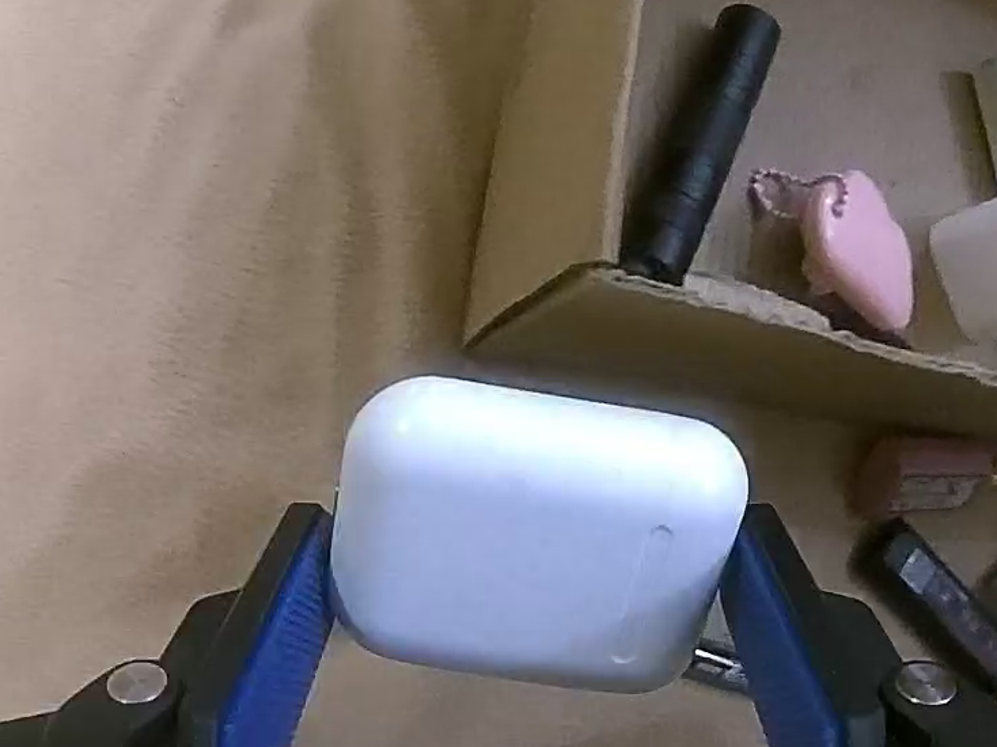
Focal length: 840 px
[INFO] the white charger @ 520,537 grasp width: 5.1 cm
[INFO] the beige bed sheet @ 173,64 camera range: 19.6 cm
